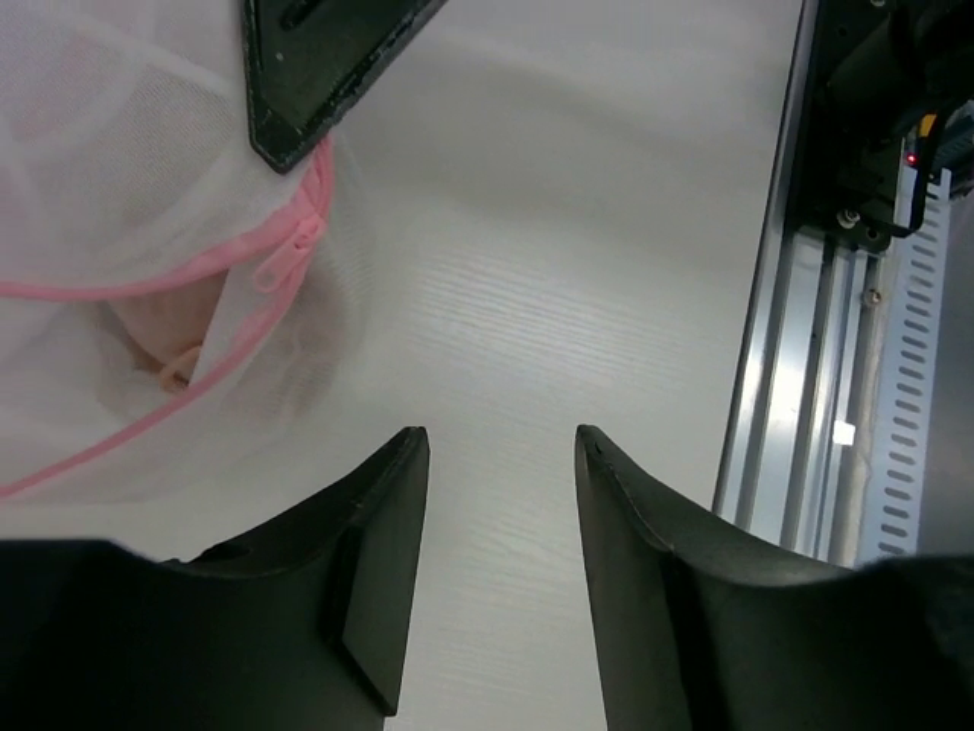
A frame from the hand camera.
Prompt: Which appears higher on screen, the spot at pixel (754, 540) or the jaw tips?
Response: the jaw tips

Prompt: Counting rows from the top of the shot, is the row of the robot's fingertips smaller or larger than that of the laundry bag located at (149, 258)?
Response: larger

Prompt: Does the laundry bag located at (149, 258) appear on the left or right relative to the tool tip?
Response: left

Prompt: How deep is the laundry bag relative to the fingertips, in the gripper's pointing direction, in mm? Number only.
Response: 51

